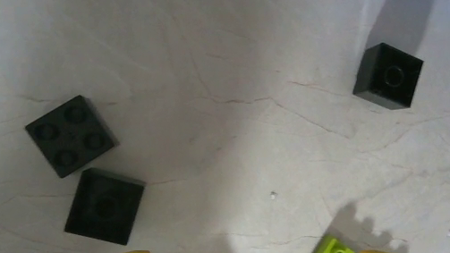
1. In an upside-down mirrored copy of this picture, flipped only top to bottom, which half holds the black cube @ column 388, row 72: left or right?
right
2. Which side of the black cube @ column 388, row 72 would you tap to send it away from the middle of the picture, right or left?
left
